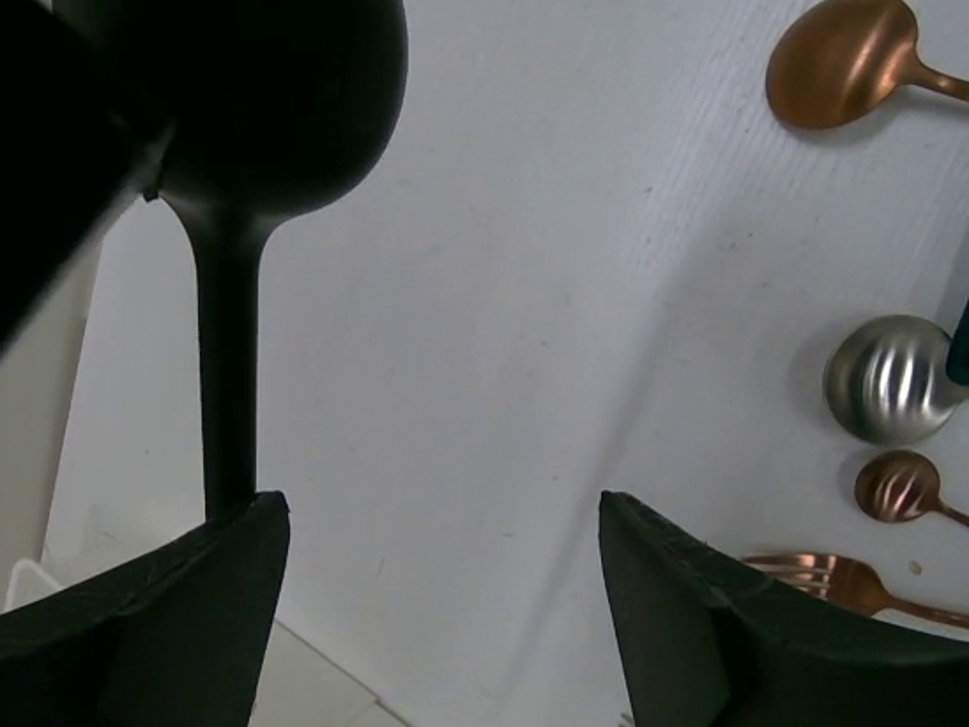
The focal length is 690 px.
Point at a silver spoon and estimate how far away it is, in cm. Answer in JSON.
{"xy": [890, 391], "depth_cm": 25.0}
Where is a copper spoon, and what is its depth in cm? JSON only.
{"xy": [846, 55], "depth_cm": 24.7}
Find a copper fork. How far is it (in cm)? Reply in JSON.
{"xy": [839, 579], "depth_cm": 27.7}
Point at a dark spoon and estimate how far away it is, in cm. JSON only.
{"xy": [280, 87], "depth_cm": 8.3}
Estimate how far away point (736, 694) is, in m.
0.072
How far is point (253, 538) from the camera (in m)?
0.127
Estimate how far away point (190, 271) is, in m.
0.419
